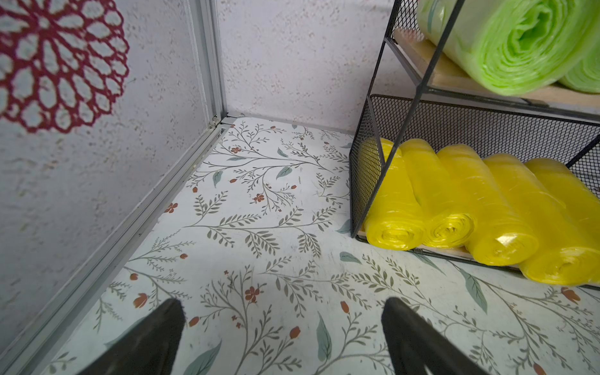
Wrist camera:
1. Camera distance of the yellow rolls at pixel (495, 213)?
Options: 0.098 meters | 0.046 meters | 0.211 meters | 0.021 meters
0.211 meters
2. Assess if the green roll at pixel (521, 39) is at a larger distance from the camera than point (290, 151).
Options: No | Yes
No
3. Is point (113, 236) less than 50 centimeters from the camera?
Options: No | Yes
Yes
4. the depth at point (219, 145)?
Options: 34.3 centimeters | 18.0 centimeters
34.3 centimeters
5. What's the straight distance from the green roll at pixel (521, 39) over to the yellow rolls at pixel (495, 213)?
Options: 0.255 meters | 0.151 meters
0.151 meters
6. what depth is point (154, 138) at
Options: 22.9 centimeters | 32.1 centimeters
32.1 centimeters
